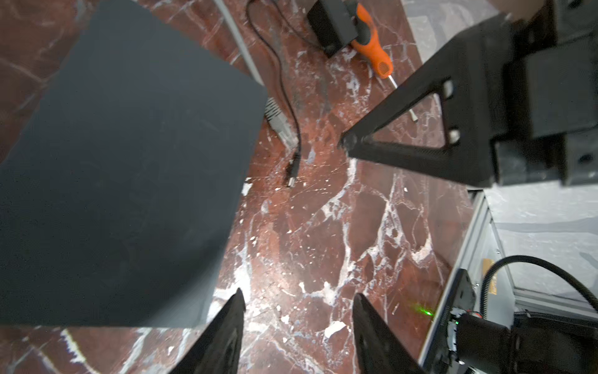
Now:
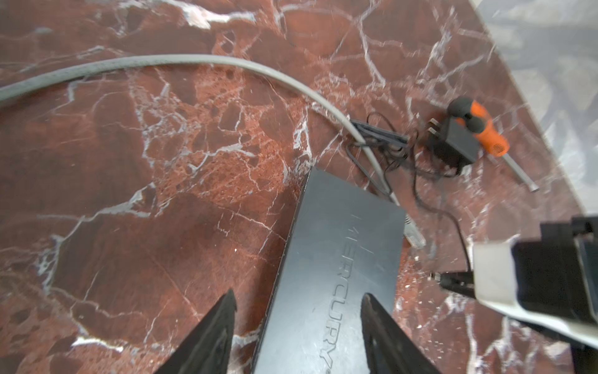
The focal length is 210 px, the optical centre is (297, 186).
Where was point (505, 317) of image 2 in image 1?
[379, 227]
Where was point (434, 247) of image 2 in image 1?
[313, 154]
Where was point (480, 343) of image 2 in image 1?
[355, 250]
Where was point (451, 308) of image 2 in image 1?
[327, 215]
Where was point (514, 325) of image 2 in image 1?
[387, 235]
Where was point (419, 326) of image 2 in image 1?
[288, 231]
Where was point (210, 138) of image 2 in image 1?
out of view
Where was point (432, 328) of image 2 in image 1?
[305, 234]
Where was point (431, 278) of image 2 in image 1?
[307, 183]
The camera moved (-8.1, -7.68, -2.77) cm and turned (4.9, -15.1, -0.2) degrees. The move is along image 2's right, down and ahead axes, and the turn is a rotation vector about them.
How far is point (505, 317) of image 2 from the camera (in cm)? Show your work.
Same point in image 1: (379, 227)
Lens distortion: small, but non-square pixels can throw off triangulation
Depth by eye ≈ 25.3 cm
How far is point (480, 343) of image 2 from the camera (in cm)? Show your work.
Same point in image 1: (355, 250)
Lens distortion: small, but non-square pixels can throw off triangulation
Depth by eye ≈ 23.3 cm
